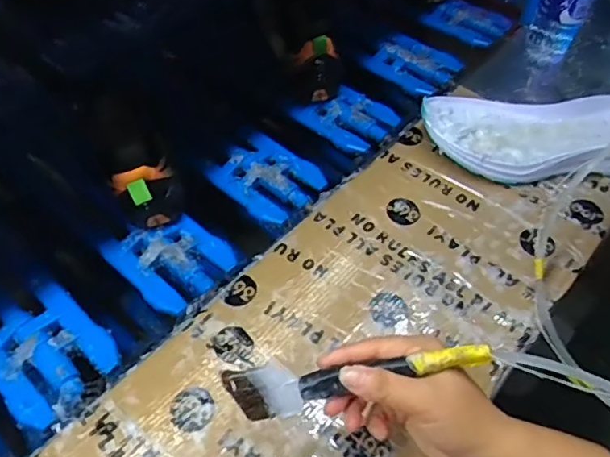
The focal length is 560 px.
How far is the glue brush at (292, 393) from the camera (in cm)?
37.0
